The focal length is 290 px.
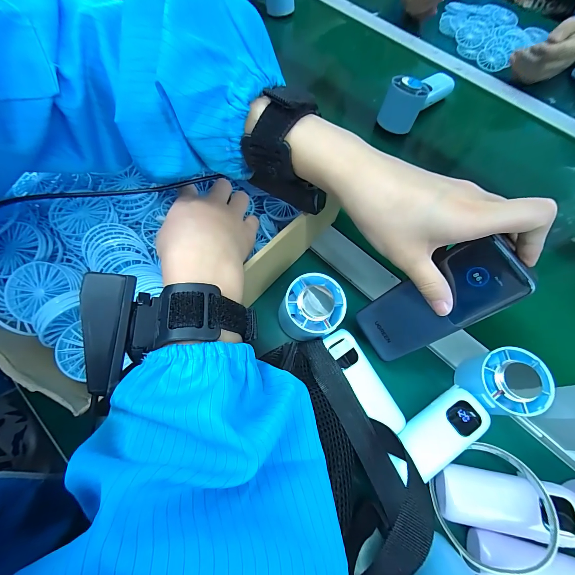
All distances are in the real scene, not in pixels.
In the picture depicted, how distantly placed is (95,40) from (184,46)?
0.225ft

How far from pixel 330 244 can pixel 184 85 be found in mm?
221

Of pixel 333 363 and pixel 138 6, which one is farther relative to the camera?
pixel 333 363

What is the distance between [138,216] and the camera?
12.08 inches

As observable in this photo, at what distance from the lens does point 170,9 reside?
0.159 m

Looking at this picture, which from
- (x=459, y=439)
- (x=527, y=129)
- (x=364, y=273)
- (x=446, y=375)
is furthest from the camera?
(x=527, y=129)

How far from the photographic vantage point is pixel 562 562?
0.199 metres

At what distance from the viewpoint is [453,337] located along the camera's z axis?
29.0 centimetres

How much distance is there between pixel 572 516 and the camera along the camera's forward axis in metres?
0.204

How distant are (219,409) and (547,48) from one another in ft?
2.225

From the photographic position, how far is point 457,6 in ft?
1.989

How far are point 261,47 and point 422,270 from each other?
17.7cm

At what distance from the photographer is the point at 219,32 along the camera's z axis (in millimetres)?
169

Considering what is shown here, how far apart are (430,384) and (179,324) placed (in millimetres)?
238

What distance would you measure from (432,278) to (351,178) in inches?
3.44

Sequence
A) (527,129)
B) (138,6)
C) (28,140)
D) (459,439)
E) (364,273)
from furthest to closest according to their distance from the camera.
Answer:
(527,129) → (364,273) → (459,439) → (28,140) → (138,6)

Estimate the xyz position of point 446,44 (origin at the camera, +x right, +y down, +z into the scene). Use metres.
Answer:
(0.314, -0.476, 0.573)

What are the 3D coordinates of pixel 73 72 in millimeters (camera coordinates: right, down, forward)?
(-132, -133, 187)

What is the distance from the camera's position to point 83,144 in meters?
0.217

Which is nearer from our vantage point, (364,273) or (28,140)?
(28,140)

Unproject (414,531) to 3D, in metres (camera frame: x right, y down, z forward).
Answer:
(0.080, 0.152, 0.174)

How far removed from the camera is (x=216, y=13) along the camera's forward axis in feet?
0.546

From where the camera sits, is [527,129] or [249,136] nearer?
[249,136]
